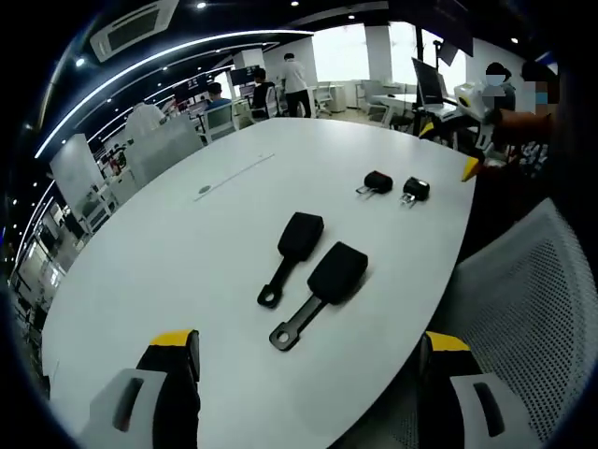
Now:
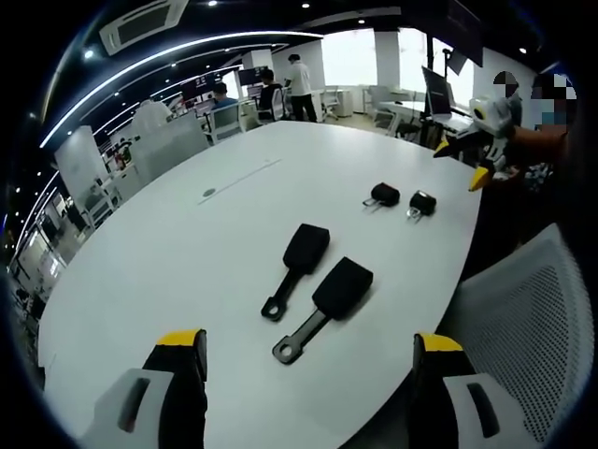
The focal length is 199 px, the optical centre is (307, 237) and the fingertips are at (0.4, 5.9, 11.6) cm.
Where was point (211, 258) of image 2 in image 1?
[206, 252]
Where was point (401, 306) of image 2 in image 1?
[398, 288]
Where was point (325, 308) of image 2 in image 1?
[321, 293]
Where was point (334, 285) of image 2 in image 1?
[329, 270]
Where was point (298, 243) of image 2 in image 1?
[292, 231]
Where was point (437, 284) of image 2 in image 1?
[434, 265]
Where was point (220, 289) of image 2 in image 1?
[215, 282]
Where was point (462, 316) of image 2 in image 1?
[461, 294]
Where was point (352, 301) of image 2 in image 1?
[348, 285]
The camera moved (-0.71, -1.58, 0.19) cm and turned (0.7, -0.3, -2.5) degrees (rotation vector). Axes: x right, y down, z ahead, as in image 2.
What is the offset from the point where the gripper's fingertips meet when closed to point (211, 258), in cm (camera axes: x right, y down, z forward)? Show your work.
Same point in image 1: (206, 252)
Lens distortion: small
With the camera's turn undone = (206, 252) rotated by (-0.7, 0.3, 2.5) degrees = (207, 250)
Disparity in y = 250 - 258 = -8 px, too small to triangulate
Depth by eye ~ 32.0 cm
Right of the camera ~ -16.9 cm
Down from the camera ~ 3.7 cm
Offset = (right, down, depth) - fingertips = (-16.9, 3.7, 32.0) - (0.4, 5.9, 11.6) = (-17.3, -2.2, 20.4) cm
Would closing now pinch that exact spot? no
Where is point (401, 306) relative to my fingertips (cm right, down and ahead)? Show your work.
Same point in image 1: (398, 288)
Lens distortion: too large to triangulate
Depth by eye ~ 22.9 cm
Right of the camera ~ 12.3 cm
Down from the camera ~ 9.0 cm
Offset = (right, down, depth) - fingertips = (12.3, 9.0, 22.9) - (0.4, 5.9, 11.6) = (11.9, 3.1, 11.3) cm
Would closing now pinch that exact spot? no
